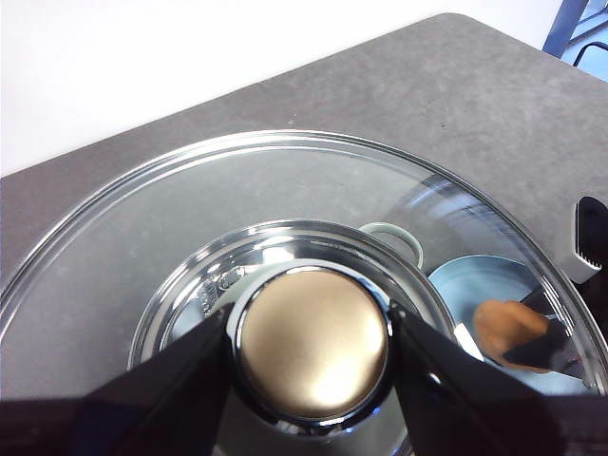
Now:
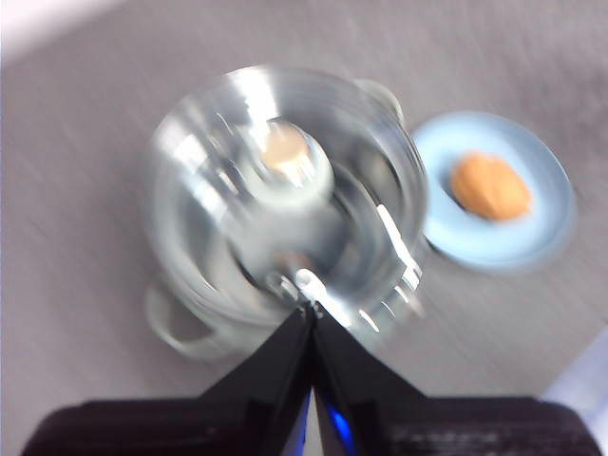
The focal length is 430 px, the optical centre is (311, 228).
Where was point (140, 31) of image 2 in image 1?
[134, 141]
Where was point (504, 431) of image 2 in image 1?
on the gripper
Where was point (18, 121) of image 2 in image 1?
out of view
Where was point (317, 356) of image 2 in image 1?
on the gripper
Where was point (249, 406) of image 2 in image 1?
on the gripper
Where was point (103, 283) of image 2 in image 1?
hidden
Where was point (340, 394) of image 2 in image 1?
on the gripper
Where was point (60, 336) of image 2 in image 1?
out of view
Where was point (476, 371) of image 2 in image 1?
out of view
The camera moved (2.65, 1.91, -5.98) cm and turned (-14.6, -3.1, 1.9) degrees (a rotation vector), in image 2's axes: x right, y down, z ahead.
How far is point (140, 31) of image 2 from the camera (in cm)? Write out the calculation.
Match in image 1: (134, 141)
Lens distortion: small
Without the rotation = (134, 141) rotated by (14.6, 3.1, -1.9) degrees = (142, 28)
Parallax in y = 28 - 31 = -3 px, too small to triangulate
Estimated depth ≈ 70.0 cm
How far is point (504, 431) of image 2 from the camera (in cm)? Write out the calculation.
Match in image 1: it moves with the camera, so can't triangulate
Estimated depth ≈ 5.2 cm
